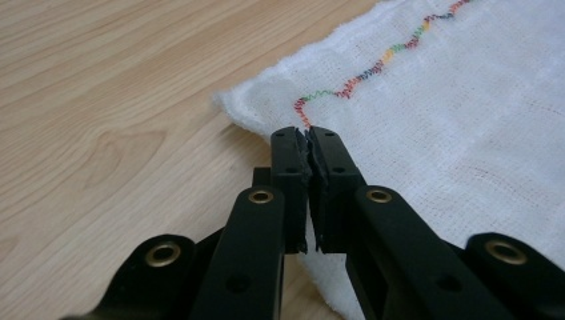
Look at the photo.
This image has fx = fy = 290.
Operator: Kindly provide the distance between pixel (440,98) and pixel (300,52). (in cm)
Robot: 7.5 centimetres.
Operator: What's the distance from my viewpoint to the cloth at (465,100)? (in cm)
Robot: 14.6 centimetres.
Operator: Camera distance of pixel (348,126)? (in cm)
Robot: 12.5 centimetres.
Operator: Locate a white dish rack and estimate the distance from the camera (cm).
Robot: No white dish rack in this image.
